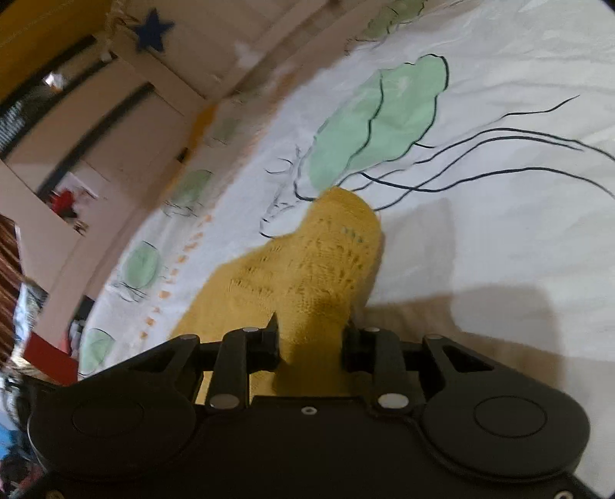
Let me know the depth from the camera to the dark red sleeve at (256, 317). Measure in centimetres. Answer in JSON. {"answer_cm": null}
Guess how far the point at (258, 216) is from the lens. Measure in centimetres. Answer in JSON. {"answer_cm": 38.3}
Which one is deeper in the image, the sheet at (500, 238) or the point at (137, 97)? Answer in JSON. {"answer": "point at (137, 97)"}
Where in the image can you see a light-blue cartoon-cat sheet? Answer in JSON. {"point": null}
